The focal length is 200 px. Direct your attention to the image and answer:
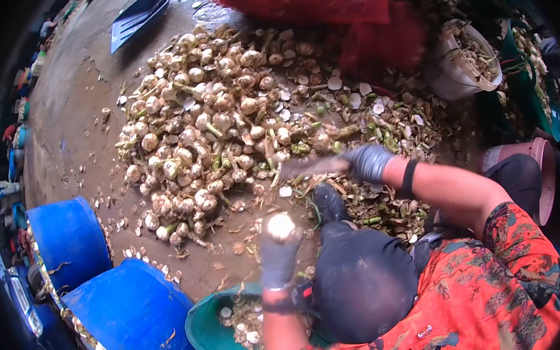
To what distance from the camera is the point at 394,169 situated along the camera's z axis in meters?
0.345

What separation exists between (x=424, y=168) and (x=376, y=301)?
0.864ft

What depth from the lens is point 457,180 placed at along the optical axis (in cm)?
23.8

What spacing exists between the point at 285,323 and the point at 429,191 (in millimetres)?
355

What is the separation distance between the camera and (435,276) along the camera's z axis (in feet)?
0.534

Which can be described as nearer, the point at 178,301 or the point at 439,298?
the point at 439,298

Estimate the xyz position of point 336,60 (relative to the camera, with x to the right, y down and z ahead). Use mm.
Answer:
(175, -374, 551)

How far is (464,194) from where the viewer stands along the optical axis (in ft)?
0.731

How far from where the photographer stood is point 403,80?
0.553m

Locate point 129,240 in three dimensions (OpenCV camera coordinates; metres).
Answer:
(-0.711, 0.289, 0.702)

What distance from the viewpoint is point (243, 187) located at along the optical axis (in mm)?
618

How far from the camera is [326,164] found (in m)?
0.436

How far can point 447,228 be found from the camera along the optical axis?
0.327 metres

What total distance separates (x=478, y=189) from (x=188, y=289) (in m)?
0.942

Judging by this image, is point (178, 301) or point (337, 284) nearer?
point (337, 284)

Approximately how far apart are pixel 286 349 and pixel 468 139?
3.040 feet

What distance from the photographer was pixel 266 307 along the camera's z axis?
30.6 cm

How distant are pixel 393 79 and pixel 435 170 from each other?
43.4cm

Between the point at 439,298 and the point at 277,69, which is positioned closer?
the point at 439,298

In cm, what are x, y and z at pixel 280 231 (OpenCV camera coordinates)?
(0.1, 9.5, 32.9)

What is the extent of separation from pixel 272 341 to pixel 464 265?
34.4 cm
